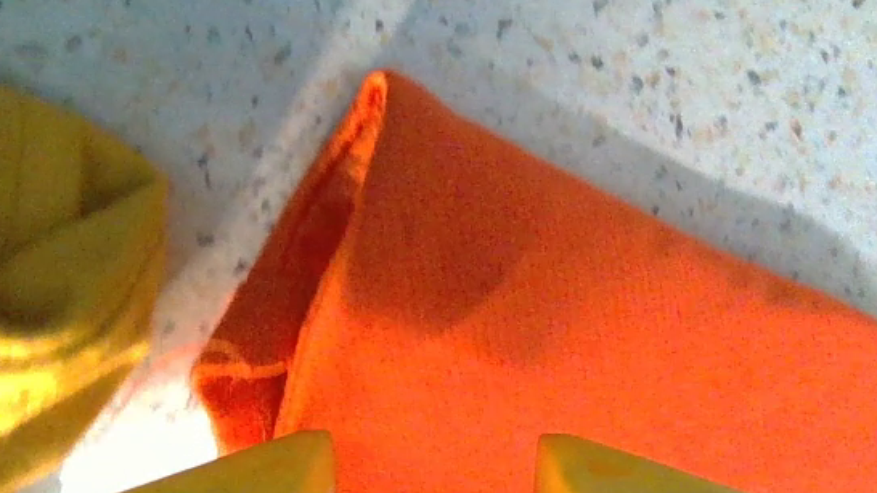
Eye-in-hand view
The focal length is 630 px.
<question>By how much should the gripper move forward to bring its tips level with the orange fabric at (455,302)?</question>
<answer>About 26 millimetres.</answer>
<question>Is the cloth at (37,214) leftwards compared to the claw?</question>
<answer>yes</answer>
